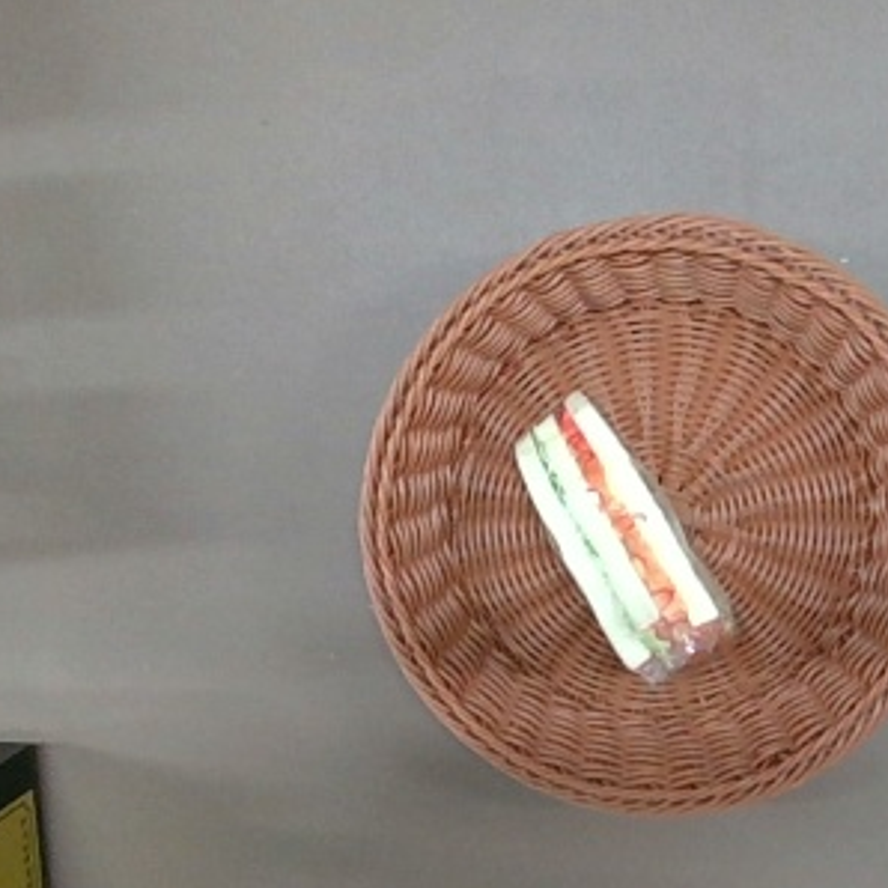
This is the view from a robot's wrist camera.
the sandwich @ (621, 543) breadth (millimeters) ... 51
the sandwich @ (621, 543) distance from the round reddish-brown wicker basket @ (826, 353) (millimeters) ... 151
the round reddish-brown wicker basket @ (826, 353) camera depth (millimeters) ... 571
